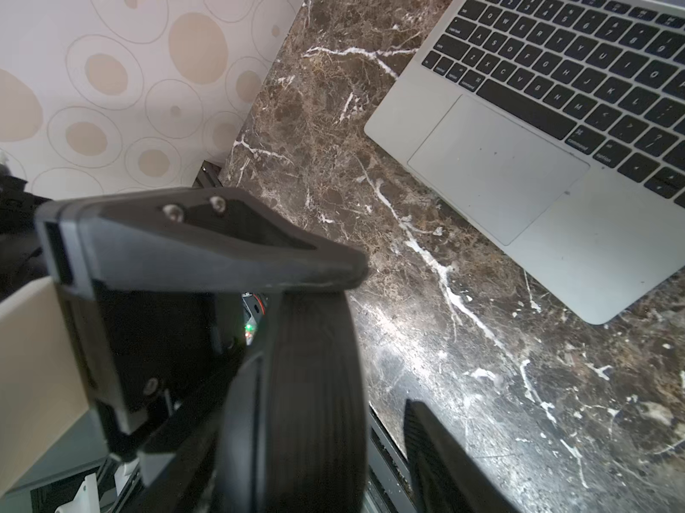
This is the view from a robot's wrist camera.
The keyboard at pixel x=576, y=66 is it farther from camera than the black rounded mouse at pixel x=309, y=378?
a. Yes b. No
a
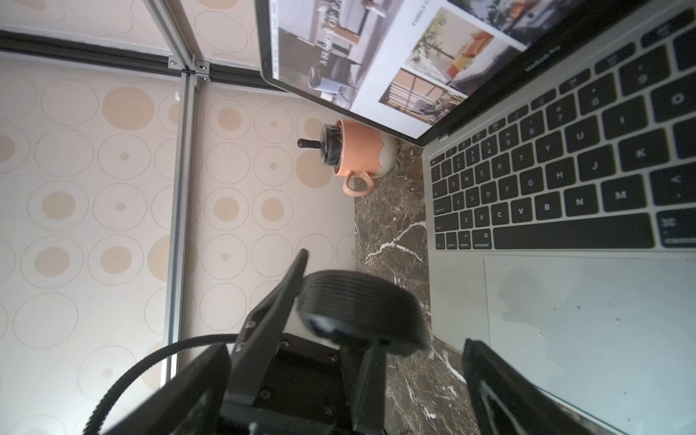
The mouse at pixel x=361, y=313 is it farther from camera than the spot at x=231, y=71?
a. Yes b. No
b
